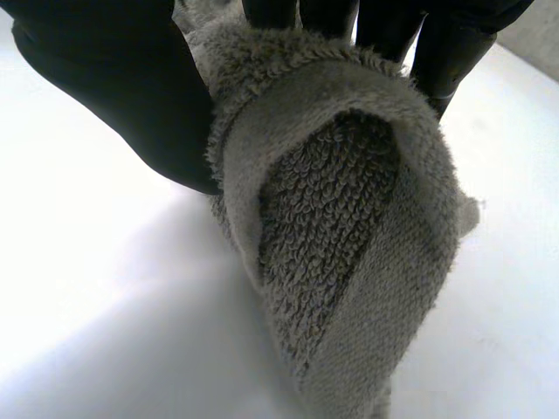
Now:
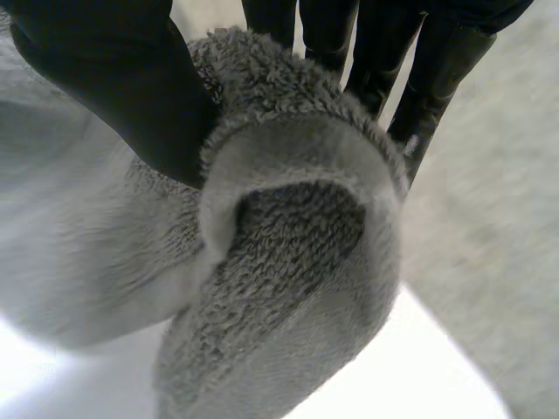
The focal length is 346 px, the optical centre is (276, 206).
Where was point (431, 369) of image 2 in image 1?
out of view
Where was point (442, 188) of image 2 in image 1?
out of view
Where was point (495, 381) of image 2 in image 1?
out of view
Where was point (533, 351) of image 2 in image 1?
out of view
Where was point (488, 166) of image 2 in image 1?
out of view
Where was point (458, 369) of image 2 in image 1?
out of view
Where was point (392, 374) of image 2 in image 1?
out of view
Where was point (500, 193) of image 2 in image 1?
out of view
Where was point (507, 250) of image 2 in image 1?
out of view
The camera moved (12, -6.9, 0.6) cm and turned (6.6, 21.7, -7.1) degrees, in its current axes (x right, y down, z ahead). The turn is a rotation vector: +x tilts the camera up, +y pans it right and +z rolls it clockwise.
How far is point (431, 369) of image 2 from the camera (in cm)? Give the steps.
In image 1: out of view, so can't triangulate
Depth by eye ≈ 51.3 cm
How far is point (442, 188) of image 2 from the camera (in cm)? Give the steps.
In image 1: out of view, so can't triangulate
Depth by eye ≈ 57.0 cm
